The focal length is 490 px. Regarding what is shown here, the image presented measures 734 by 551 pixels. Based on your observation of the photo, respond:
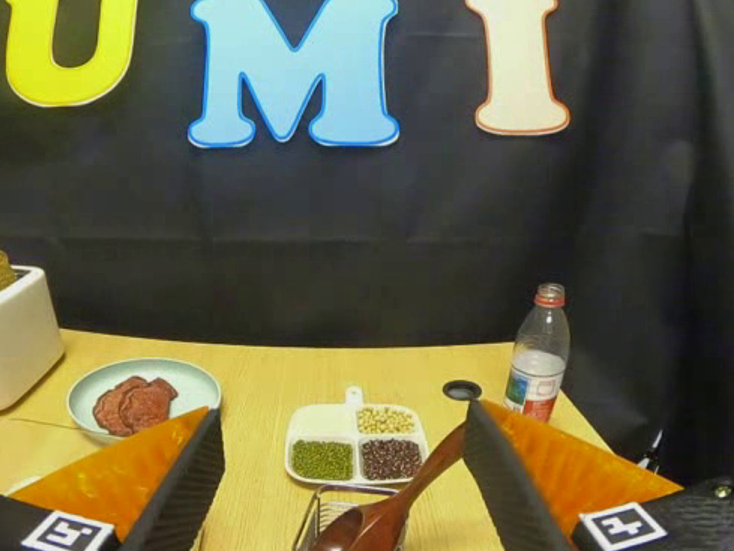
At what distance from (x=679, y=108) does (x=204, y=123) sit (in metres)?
0.85

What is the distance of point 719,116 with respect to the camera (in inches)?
24.64

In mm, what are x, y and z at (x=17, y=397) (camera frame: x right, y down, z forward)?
(-464, 209, 511)

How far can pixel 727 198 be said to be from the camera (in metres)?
0.63

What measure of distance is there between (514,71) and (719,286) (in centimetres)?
55.1

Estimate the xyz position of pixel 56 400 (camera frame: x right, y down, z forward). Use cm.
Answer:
(-42.2, 21.4, 55.1)

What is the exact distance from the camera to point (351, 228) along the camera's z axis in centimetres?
80.0

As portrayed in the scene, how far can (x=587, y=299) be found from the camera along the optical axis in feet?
2.70

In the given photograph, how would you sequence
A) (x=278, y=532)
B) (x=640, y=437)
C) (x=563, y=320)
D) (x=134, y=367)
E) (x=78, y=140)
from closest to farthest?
(x=278, y=532), (x=563, y=320), (x=134, y=367), (x=78, y=140), (x=640, y=437)

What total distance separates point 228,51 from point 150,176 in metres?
0.28

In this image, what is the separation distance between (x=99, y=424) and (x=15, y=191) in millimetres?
551

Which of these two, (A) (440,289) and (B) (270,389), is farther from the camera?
(A) (440,289)

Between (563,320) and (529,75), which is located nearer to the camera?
(563,320)

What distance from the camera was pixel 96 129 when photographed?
27.87 inches

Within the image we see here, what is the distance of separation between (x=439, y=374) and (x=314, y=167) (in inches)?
16.62

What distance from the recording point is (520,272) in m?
0.84

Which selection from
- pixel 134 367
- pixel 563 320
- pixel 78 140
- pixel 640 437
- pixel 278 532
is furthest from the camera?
pixel 640 437

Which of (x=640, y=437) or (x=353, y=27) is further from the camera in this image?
(x=640, y=437)

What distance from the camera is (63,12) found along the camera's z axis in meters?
0.63

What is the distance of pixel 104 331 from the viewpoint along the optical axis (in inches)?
32.32

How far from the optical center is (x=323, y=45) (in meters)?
0.71

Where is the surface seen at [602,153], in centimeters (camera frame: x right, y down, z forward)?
(43.4, -23.5, 77.9)

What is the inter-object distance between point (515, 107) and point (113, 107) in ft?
2.31
